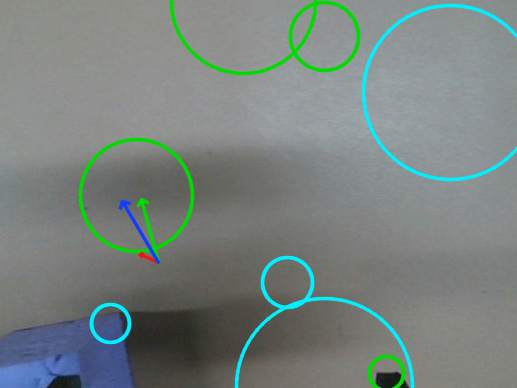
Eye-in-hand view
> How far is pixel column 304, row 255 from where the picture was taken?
27.3 cm
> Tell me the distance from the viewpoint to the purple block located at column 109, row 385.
24.8 cm
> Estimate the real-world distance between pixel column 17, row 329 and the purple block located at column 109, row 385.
7.2 cm
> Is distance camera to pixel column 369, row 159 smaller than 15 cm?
no
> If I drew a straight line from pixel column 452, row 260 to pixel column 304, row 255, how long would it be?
8.1 cm
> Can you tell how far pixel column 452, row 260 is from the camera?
27.1 cm
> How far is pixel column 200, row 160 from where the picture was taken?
27.0 cm
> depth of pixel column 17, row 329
28.0 cm
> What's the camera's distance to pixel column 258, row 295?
27.5 cm
